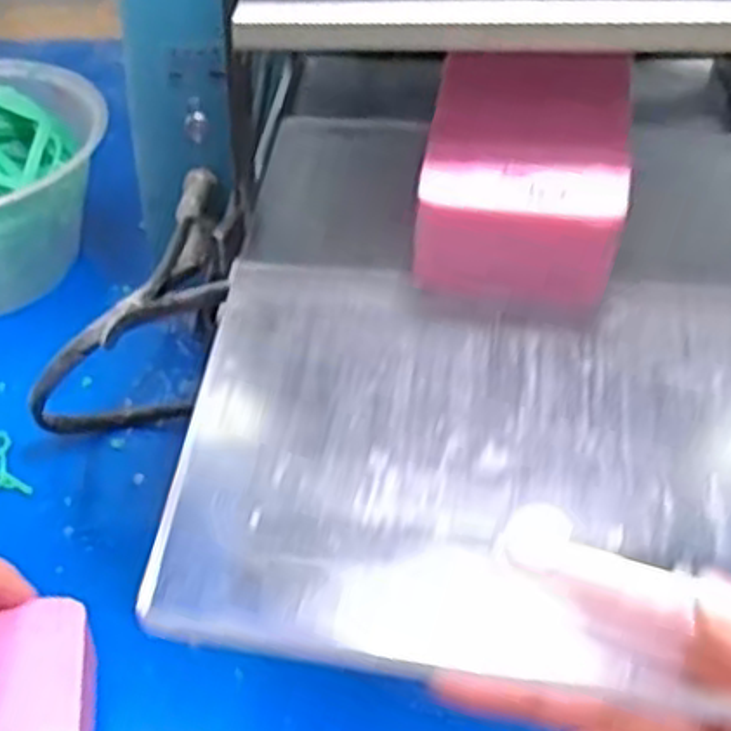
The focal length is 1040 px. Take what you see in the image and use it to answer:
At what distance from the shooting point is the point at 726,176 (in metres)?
0.299

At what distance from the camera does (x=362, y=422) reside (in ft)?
0.793

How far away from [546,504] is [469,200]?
0.072 meters

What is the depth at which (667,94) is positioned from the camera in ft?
1.187

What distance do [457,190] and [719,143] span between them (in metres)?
0.098

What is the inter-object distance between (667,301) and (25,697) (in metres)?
0.218

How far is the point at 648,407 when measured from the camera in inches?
9.71

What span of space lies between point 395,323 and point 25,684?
0.167 m

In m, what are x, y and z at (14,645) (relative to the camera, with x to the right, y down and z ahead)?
(-0.115, 0.092, 0.324)

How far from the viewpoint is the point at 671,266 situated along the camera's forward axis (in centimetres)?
27.6

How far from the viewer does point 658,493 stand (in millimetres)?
230

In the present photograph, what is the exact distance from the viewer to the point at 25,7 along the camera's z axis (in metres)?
0.788

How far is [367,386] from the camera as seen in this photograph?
249 millimetres

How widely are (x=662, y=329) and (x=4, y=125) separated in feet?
1.239

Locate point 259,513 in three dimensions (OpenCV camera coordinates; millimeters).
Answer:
(-23, 32, 223)

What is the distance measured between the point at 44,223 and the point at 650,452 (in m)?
0.352

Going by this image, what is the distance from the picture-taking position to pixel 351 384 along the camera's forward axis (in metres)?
0.250

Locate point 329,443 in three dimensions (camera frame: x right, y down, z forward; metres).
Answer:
(-0.009, 0.018, 0.237)
